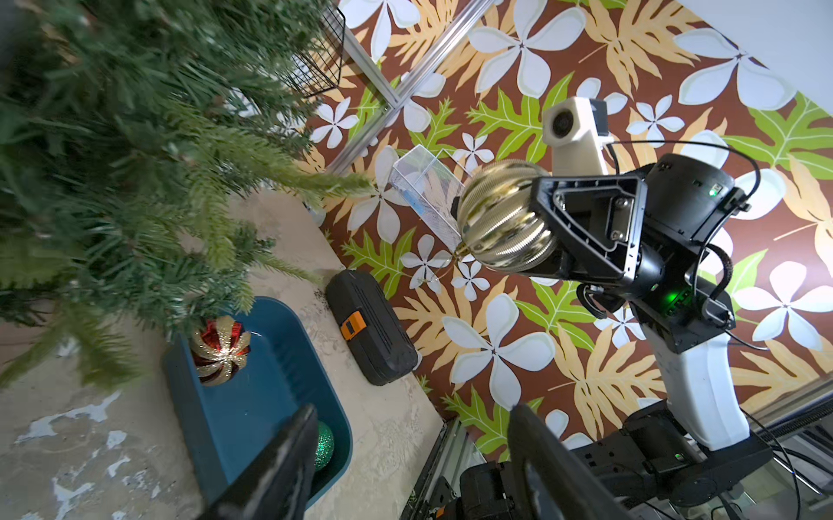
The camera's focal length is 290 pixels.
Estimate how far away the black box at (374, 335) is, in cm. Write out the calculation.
True size ≈ 24.2 cm
Opposite edges: (339, 273), (399, 378)
Size in the image = √((399 - 339)² + (378 - 273)²) = 121 px
Depth = focal length · true size / size in the image = 290 · 24.2 / 121 = 58.0 cm
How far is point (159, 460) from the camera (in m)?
0.280
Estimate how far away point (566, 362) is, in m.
0.673
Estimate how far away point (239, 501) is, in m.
0.059
